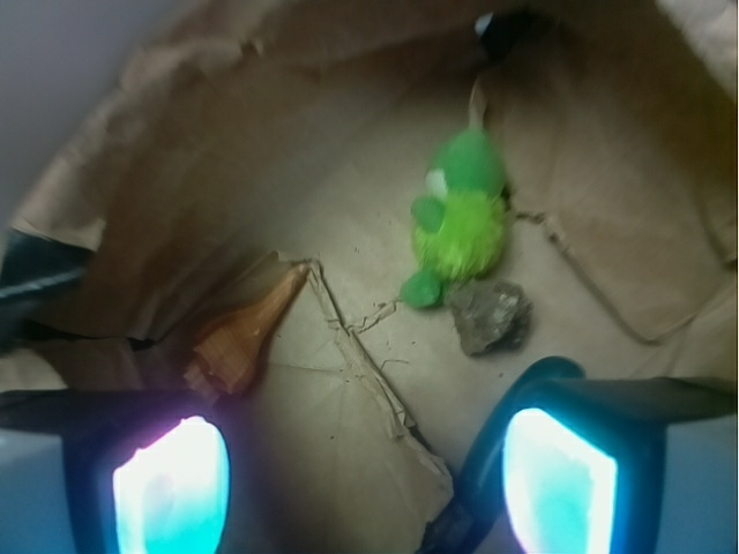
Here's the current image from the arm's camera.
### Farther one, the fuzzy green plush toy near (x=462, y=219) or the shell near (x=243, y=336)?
shell

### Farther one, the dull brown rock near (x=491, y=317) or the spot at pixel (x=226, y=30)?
dull brown rock near (x=491, y=317)

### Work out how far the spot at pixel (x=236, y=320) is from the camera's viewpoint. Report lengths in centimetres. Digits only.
18.5

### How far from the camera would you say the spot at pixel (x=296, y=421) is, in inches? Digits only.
7.4

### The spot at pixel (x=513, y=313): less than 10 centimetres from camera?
nope

